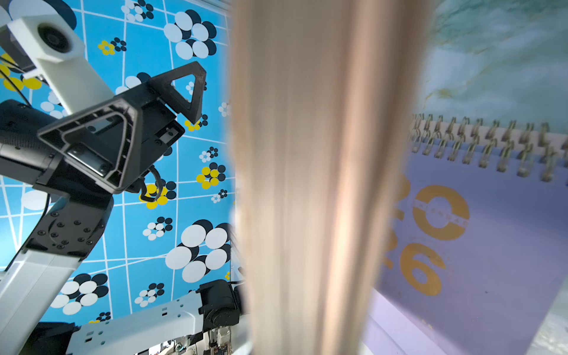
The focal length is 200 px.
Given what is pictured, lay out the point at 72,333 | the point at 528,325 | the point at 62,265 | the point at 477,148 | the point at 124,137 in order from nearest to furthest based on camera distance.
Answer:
1. the point at 528,325
2. the point at 477,148
3. the point at 124,137
4. the point at 62,265
5. the point at 72,333

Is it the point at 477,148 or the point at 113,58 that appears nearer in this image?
the point at 477,148

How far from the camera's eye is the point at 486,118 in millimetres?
146

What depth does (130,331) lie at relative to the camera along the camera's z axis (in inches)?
13.82

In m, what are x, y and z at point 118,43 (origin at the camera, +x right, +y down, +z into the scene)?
(-0.486, -0.334, 0.543)

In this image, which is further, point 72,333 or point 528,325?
point 72,333

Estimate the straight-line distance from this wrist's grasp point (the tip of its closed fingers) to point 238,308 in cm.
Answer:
44.4

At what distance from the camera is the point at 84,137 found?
0.554 feet

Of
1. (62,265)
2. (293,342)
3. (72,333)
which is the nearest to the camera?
(293,342)

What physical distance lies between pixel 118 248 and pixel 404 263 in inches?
30.46

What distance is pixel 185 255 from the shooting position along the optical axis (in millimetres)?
691

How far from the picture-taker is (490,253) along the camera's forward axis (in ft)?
0.381

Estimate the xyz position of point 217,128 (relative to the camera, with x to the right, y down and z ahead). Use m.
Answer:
(-0.267, -0.148, 0.684)

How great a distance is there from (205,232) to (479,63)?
30.63 inches

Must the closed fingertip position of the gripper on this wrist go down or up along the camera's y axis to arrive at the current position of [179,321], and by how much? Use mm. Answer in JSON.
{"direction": "down", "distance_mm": 215}

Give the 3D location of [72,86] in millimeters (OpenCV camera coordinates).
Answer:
(-226, -82, 200)

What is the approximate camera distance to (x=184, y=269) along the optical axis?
27.47 inches

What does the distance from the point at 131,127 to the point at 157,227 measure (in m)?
0.599

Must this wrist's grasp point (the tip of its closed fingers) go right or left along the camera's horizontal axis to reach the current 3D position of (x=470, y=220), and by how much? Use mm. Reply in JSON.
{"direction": "right", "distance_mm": 109}

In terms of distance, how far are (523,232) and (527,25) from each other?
0.415 ft

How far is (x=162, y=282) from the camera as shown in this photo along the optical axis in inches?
26.39

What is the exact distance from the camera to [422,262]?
0.479ft

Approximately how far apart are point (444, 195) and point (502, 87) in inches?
3.27

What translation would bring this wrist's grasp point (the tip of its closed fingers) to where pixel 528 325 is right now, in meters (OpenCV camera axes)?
(0.122, 0.025, 0.009)

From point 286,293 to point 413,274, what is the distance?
0.374 feet

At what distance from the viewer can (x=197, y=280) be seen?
0.725m

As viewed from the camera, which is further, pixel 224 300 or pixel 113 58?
pixel 113 58
